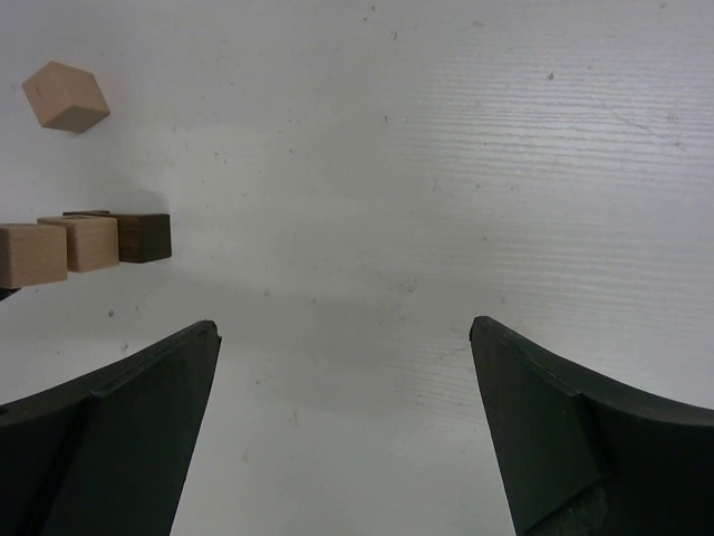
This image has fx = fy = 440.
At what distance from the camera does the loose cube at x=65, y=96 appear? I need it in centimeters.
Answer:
Approximately 26.4 centimeters
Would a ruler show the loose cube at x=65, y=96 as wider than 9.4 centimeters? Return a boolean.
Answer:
False
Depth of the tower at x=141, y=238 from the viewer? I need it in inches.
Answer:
Approximately 10.6 inches
